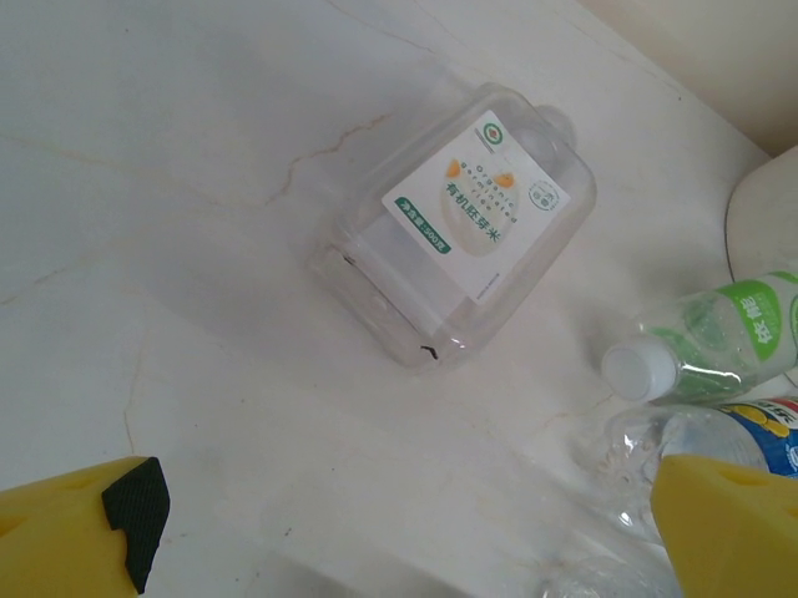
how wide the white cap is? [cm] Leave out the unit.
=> 3.3
